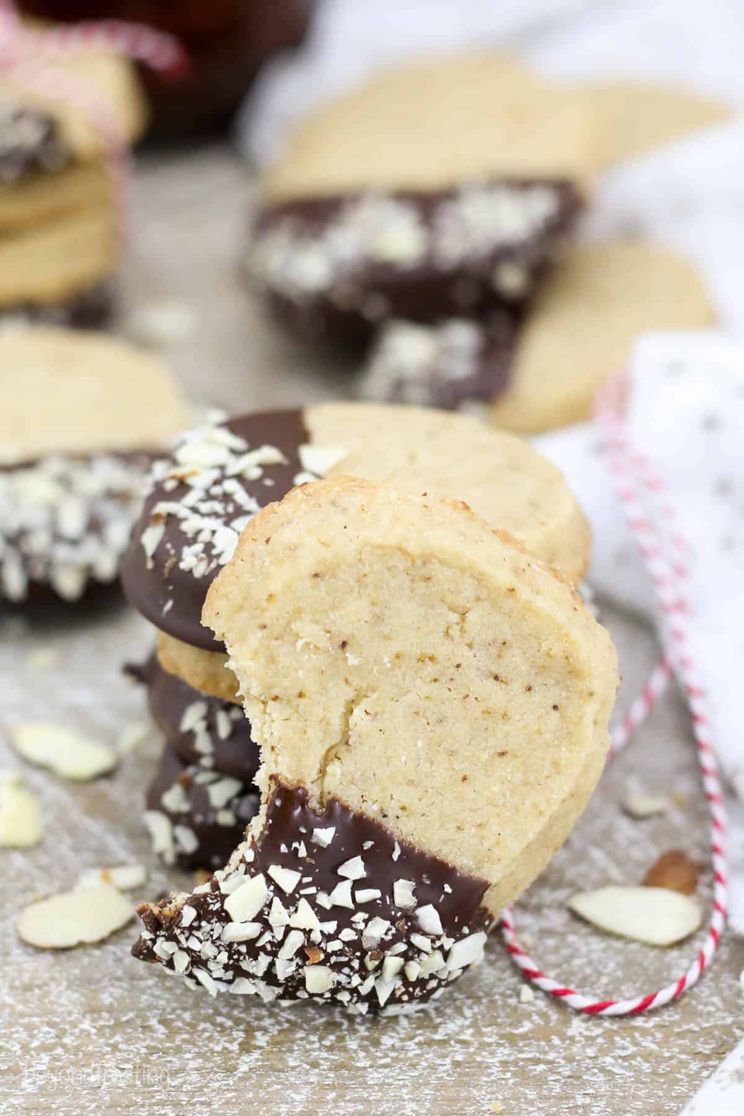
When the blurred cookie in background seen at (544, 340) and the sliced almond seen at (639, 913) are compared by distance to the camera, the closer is the sliced almond.
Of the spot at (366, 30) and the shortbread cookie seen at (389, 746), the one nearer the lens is the shortbread cookie seen at (389, 746).
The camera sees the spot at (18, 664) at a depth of 289 mm.
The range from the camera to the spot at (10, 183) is 341 mm.
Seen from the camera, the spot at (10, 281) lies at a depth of 350 mm.
